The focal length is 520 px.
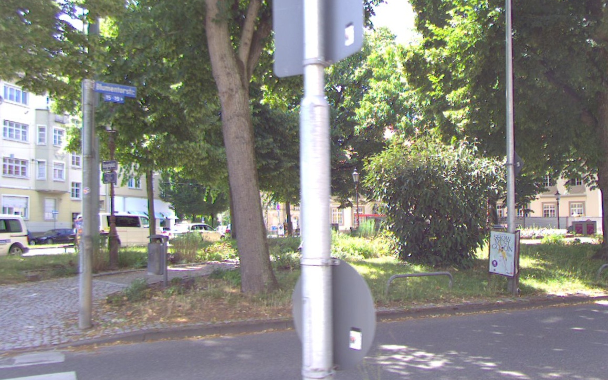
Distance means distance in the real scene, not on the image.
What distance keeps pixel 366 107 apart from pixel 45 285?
84.2 feet

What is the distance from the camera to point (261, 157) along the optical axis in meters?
25.6

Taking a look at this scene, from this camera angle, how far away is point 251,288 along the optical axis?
8.83 metres

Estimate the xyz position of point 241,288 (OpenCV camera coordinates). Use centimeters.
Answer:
(-106, 163, 887)

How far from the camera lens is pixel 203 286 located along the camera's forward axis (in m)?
8.73

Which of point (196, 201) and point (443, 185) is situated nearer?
point (443, 185)

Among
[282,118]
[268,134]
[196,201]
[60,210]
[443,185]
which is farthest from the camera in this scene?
[196,201]

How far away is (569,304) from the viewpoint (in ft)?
31.1

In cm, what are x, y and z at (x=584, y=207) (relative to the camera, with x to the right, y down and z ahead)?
(2801, 166, 5010)

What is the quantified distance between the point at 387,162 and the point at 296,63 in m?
11.4

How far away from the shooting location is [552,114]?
15520 millimetres

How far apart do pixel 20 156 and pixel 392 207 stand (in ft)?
145

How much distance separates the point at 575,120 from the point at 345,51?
48.0ft

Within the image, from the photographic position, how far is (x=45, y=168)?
1936 inches

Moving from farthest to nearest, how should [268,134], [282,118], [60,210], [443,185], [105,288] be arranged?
1. [60,210]
2. [282,118]
3. [268,134]
4. [443,185]
5. [105,288]

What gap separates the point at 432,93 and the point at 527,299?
8.98 meters

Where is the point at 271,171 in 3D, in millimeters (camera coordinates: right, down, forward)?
(-1708, -922, 27361)

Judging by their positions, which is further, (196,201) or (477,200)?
(196,201)

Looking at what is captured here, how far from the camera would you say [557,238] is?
64.9 feet

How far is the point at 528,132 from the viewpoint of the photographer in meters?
16.3

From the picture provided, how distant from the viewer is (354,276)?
10515mm

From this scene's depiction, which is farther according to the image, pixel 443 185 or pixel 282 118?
pixel 282 118

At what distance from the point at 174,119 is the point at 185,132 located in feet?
2.97
